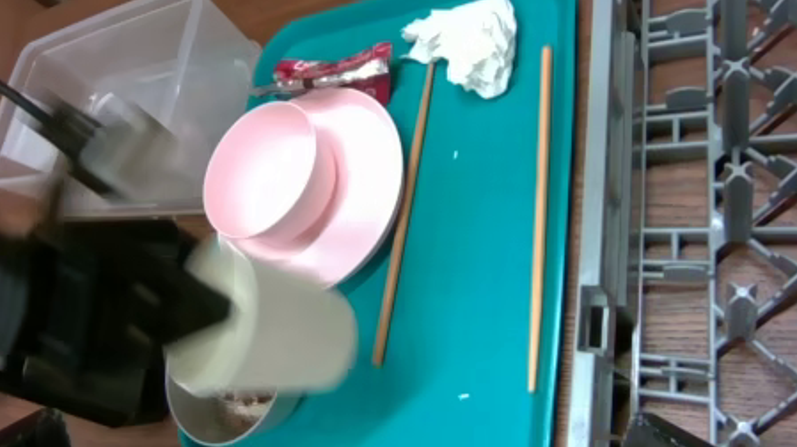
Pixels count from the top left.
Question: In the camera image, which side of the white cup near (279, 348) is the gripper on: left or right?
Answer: right

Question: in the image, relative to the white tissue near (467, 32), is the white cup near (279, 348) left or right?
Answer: left

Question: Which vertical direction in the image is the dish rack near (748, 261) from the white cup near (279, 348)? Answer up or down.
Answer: up

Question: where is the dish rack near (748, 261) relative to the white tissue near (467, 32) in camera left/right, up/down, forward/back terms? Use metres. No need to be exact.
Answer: 0.13 to the right / 0.16 down / 0.11 back

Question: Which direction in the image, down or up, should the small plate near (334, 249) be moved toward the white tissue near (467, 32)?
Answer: up

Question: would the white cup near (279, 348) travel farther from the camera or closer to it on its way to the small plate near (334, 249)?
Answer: farther

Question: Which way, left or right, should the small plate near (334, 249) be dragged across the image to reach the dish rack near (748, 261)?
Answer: right

